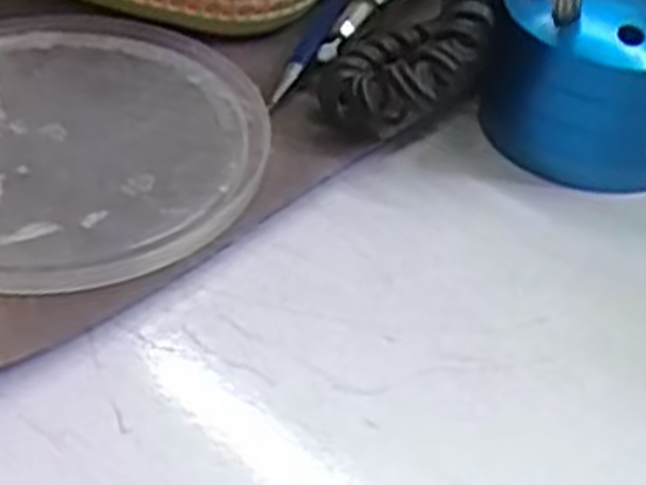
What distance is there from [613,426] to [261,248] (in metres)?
0.086

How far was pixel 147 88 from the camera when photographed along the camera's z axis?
0.901 ft

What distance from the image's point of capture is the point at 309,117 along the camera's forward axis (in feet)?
0.904

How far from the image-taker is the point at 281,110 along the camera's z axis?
27.5cm

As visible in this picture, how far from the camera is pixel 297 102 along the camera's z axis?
0.280 meters

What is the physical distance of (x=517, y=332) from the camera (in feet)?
0.745

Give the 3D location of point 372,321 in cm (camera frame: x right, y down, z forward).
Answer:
(1.1, 1.7, 22.6)

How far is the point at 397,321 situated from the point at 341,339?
0.045 feet

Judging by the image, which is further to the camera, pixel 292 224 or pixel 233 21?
pixel 233 21

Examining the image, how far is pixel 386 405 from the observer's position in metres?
0.209

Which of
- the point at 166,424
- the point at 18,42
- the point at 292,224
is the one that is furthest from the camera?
the point at 18,42

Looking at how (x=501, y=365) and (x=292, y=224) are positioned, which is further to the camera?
(x=292, y=224)

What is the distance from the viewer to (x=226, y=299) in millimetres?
228

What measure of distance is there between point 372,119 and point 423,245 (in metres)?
0.036

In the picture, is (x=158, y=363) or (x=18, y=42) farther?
(x=18, y=42)

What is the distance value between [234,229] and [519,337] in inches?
2.68

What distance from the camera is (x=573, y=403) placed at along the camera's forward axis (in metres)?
0.212

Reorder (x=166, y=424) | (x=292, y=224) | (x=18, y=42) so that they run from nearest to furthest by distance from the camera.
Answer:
(x=166, y=424) → (x=292, y=224) → (x=18, y=42)

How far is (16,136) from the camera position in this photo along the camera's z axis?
251mm

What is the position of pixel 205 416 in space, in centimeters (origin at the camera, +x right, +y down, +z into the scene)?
(-2.3, 3.4, 20.2)

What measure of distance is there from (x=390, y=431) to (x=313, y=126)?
97 millimetres

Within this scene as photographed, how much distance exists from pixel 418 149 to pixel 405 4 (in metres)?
0.055

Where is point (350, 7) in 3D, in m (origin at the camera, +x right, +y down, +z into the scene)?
(0.008, -0.066, 0.293)
